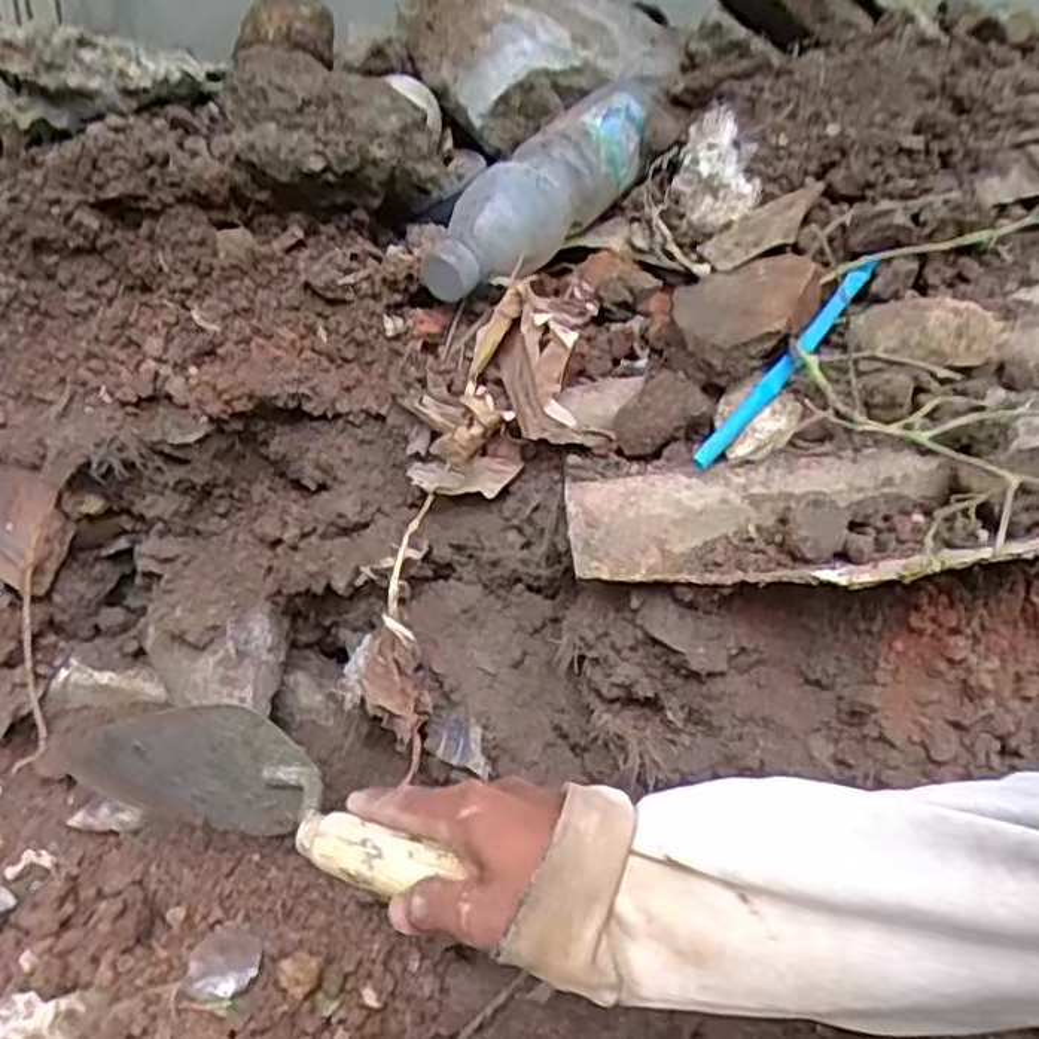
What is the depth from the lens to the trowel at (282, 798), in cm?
50.7
